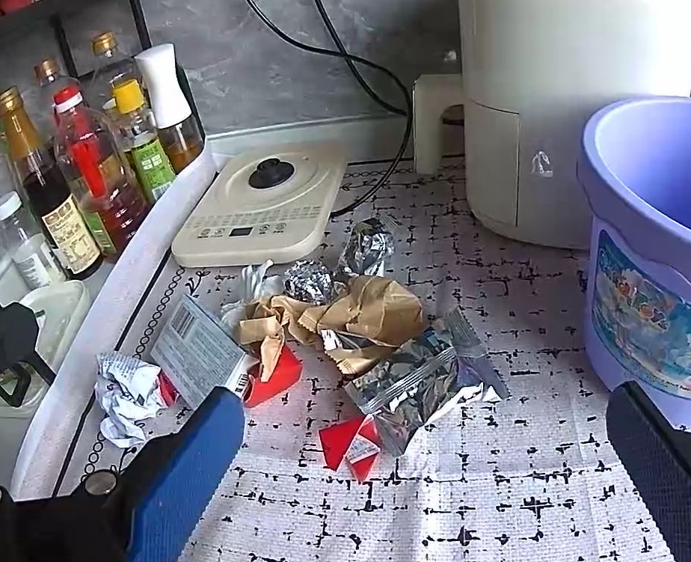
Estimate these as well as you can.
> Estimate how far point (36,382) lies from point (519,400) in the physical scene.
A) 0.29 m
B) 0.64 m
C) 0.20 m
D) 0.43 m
D
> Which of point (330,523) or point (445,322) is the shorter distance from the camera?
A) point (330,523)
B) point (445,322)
A
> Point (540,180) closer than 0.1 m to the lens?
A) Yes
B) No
B
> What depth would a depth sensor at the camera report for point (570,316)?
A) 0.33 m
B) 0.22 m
A
